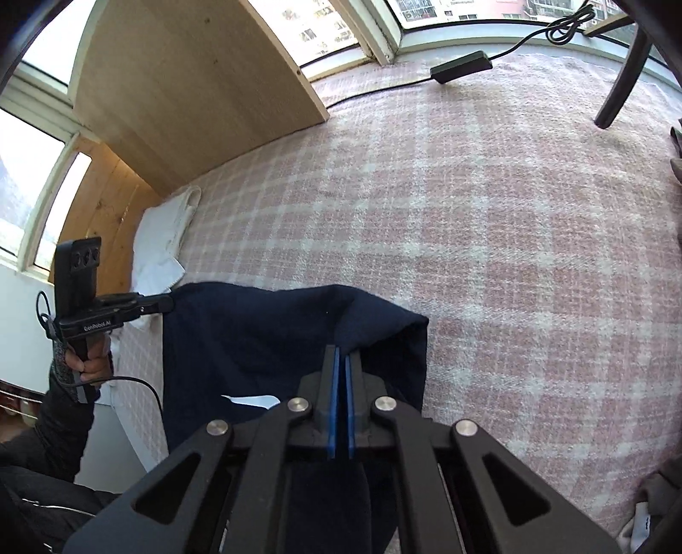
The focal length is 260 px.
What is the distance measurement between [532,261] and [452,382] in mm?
91

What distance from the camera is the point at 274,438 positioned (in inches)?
2.42

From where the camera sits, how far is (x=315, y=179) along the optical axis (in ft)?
0.820

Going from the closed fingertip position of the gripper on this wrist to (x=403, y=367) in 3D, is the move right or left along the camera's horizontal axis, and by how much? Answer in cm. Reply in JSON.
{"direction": "right", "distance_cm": 3.5}

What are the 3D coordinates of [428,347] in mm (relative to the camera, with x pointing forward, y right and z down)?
(156, 54, 39)

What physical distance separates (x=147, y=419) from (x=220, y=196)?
0.412m

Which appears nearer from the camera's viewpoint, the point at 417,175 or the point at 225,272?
the point at 417,175

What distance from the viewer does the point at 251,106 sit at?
266 millimetres

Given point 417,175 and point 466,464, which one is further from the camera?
point 417,175

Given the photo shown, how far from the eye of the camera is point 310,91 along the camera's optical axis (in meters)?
0.242

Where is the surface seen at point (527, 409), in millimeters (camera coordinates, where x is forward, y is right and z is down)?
(112, 108, 73)

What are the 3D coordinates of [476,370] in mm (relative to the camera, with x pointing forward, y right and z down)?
(136, 80, 51)

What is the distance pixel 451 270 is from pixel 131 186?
744 mm

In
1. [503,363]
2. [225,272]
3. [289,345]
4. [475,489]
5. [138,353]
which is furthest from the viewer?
[138,353]

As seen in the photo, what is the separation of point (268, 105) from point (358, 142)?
0.453 ft

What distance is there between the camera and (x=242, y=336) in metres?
0.215

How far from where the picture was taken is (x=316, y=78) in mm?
315

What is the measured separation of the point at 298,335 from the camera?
0.186 metres

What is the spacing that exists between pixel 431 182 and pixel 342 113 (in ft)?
0.532

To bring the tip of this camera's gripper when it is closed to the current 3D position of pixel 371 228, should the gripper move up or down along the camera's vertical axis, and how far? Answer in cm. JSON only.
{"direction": "up", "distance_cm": 8.0}

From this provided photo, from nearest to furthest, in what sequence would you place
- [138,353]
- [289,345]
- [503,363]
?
[503,363] < [289,345] < [138,353]

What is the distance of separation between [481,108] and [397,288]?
7.41 inches

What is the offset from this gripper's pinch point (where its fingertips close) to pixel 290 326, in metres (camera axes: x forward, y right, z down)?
(0.061, -0.039, -0.006)

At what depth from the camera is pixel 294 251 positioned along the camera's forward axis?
235 millimetres

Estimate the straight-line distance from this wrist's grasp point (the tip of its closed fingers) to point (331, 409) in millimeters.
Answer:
52

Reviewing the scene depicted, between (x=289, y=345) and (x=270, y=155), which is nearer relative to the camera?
(x=289, y=345)

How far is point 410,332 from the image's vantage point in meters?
0.142
